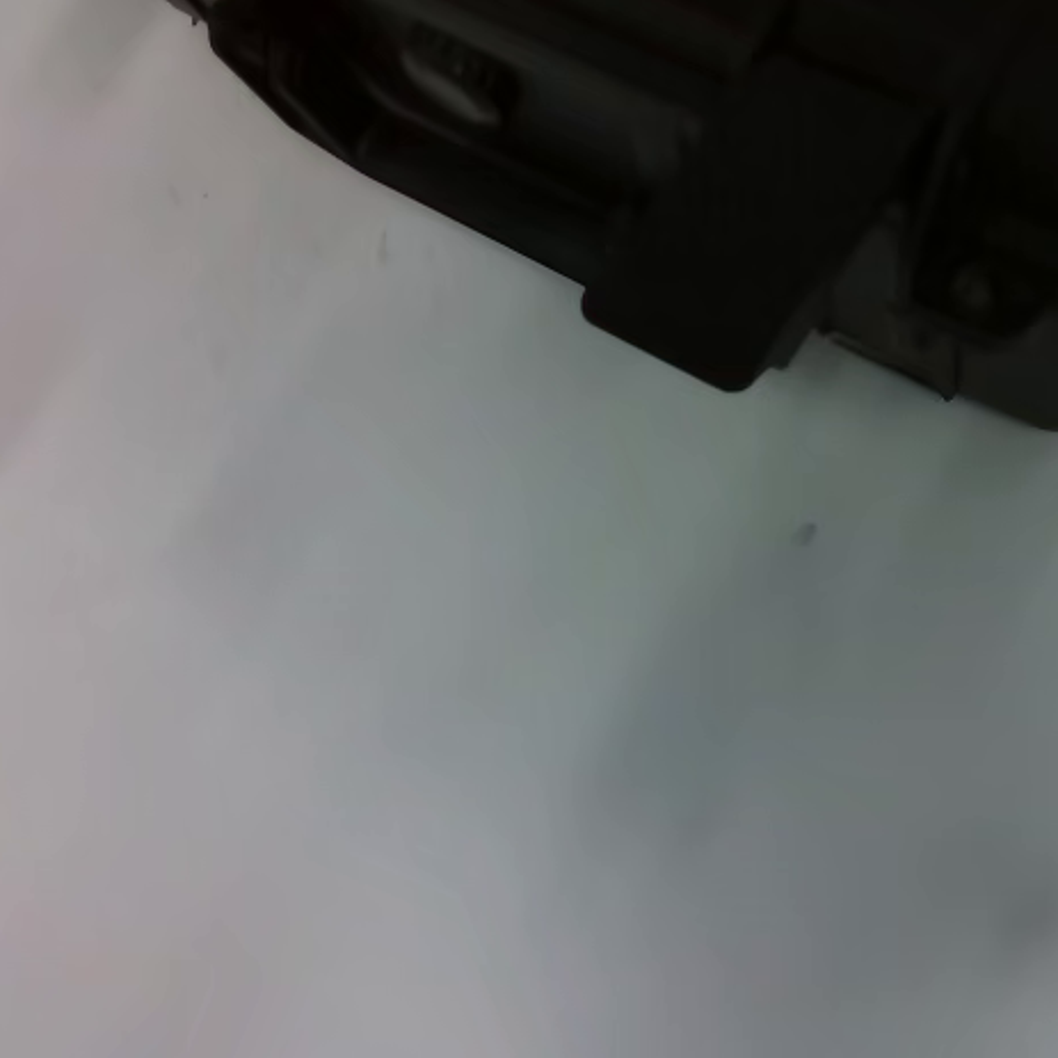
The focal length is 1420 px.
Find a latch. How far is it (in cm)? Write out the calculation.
Position in the image: (711, 282)
Edge pixels: (680, 167), (840, 270)
Apparent size = √((840 − 680)² + (270 − 167)²) = 190 px
True size ≈ 2.5 cm
Distance from the camera = focal length × true size ÷ apparent size = 1420 × 2.5 ÷ 190 = 18.7 cm
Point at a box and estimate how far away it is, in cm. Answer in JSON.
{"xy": [1020, 213], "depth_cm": 19.2}
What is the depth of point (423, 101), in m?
0.282
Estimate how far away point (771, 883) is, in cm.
28.1
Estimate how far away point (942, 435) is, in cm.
28.7
